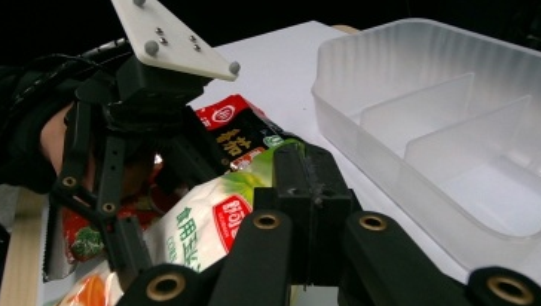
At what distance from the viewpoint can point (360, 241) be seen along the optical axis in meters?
0.064

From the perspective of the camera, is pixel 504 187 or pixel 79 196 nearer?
pixel 79 196

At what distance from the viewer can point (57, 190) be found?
0.154 metres

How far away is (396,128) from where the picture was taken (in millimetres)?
294

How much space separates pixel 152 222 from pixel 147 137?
75mm

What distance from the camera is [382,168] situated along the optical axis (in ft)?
0.857

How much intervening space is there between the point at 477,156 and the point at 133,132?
0.274 m

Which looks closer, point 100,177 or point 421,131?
point 100,177

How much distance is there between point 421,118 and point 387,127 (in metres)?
0.038

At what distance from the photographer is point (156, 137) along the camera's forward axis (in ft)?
0.677

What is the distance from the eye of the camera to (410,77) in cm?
35.9

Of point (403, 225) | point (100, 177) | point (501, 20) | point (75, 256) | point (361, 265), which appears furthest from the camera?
point (501, 20)

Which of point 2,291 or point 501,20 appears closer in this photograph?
point 2,291

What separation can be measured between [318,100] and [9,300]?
1.013 feet

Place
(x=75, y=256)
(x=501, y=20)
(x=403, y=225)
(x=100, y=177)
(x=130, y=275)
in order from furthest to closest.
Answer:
(x=501, y=20) → (x=403, y=225) → (x=75, y=256) → (x=100, y=177) → (x=130, y=275)

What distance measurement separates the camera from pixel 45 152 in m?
0.219

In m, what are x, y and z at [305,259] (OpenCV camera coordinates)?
(0.008, 0.026, 0.079)

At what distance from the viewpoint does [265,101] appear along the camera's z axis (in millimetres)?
419

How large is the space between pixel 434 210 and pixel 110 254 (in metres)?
0.198

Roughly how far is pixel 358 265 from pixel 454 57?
32.1 centimetres

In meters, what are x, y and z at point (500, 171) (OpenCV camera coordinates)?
(0.199, 0.016, 0.280)

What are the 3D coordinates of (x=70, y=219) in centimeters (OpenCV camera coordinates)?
(-15.2, 5.0, 24.4)

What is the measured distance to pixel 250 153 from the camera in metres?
0.279
